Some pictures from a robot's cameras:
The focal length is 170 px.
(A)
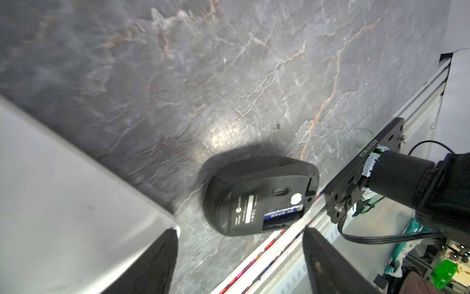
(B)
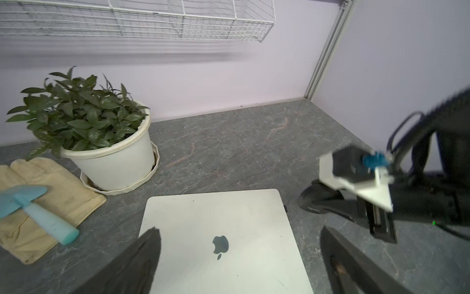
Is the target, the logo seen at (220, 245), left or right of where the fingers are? left
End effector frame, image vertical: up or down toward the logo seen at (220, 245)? down
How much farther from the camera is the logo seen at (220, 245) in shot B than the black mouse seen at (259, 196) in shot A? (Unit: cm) 20.6
